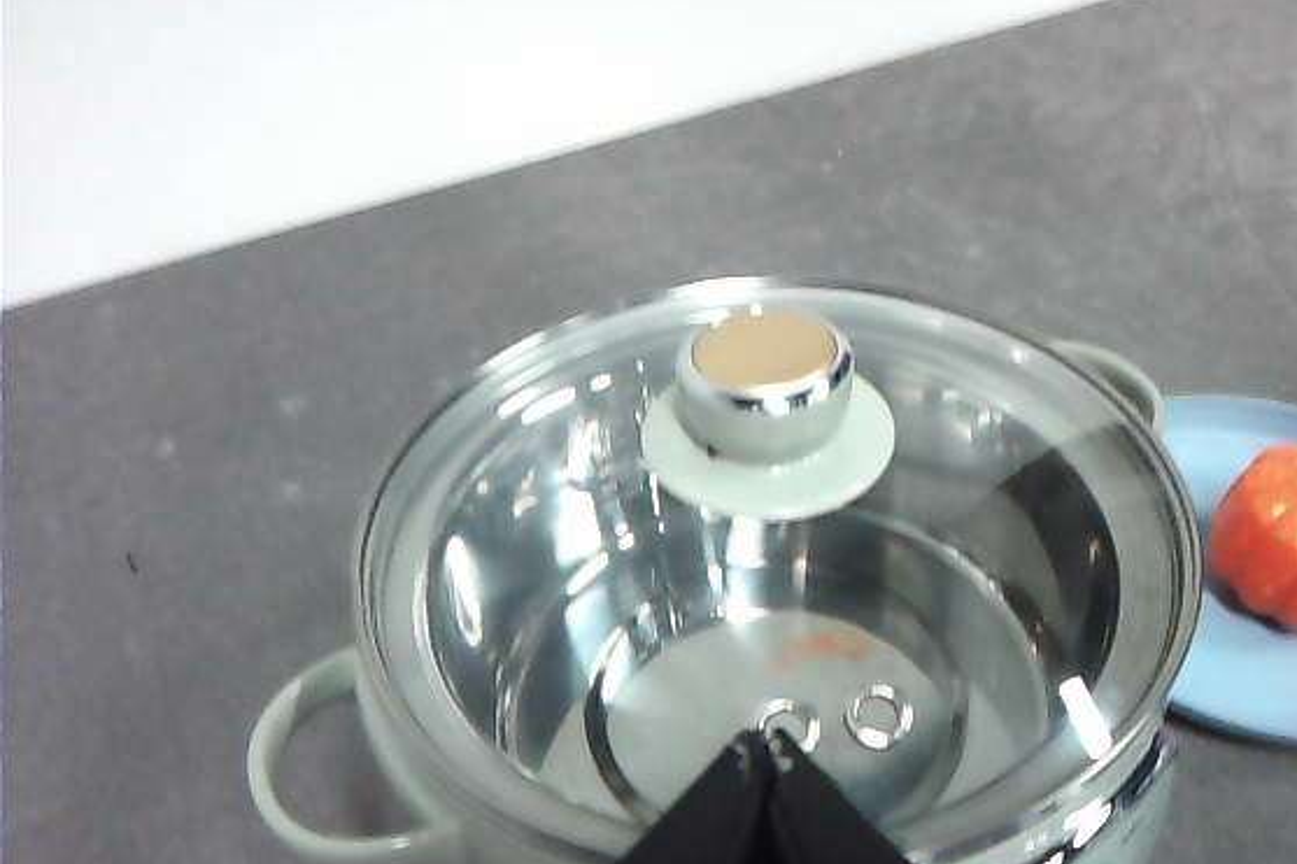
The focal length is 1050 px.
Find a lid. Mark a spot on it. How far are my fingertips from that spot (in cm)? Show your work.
Where the fingertips would meet: pixel (762, 764), depth ~ 13.3 cm
Lid: pixel (897, 543), depth ~ 40.7 cm
Ahead = object depth - fingertip depth = 40.7 - 13.3 = 27.4 cm
Right of the fingertips ~ 5.2 cm
Down from the fingertips ~ -3.0 cm
Straight-line distance = sqrt(ahead**2 + right**2 + down**2) = sqrt(27.4**2 + 5.2**2 + (-3.0)**2) = 28.0 cm
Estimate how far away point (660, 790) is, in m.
0.38
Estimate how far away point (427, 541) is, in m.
0.32
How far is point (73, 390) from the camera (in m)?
0.59
